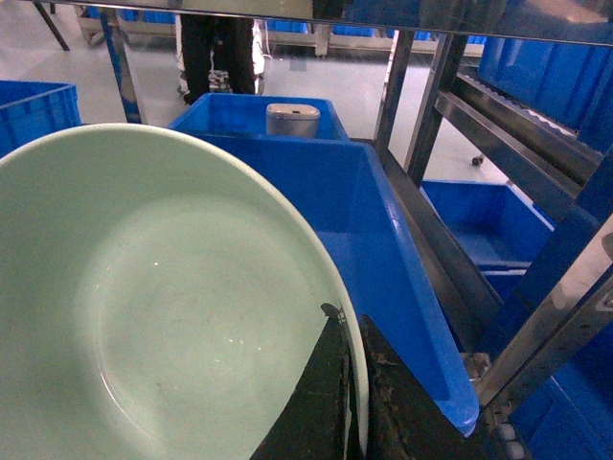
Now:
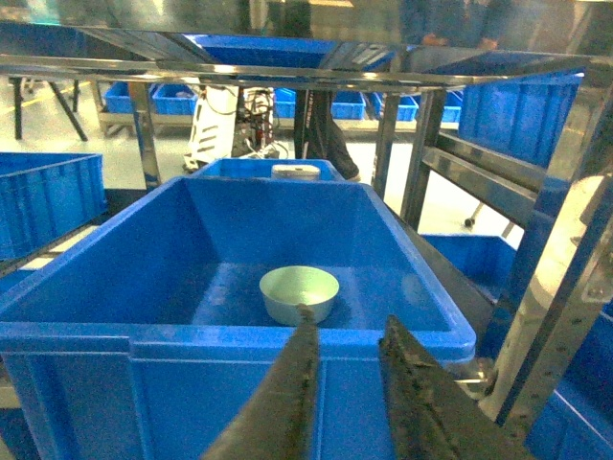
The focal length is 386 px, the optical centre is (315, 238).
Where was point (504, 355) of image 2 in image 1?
[502, 357]
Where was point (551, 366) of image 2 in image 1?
[547, 362]
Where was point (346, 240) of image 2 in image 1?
[343, 205]
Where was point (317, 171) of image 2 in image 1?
[317, 113]
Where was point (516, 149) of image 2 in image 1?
[545, 101]
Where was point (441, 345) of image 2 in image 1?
hidden
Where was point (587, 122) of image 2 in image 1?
out of view
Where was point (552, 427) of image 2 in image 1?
[537, 402]
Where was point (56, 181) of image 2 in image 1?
[22, 120]
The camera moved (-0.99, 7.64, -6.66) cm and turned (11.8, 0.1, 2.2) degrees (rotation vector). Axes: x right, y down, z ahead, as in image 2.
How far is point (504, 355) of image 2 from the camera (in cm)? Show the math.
Same point in image 1: (502, 357)
Lens distortion: small
Without the rotation = (502, 357) rotated by (-11.8, -0.1, -2.2) degrees = (524, 443)
Parallax in y = 443 - 355 = 88 px
Pixels from centre = 443 - 238 = 205 px
Depth = (focal length * move down - pixels from centre * move ahead) / parallax = (386 * 7.64 - 205 * (-6.66)) / 88 = (2949.04 - (-1365.3)) / 88 = 4314.34 / 88 = 49.0 cm
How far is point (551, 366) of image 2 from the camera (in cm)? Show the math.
Same point in image 1: (547, 362)
Lens distortion: small
Without the rotation = (547, 362) rotated by (-11.8, -0.1, -2.2) degrees = (574, 447)
Parallax in y = 447 - 366 = 81 px
Pixels from centre = 447 - 238 = 209 px
Depth = (focal length * move down - pixels from centre * move ahead) / parallax = (386 * 7.64 - 209 * (-6.66)) / 81 = (2949.04 - (-1391.94)) / 81 = 4340.98 / 81 = 53.6 cm
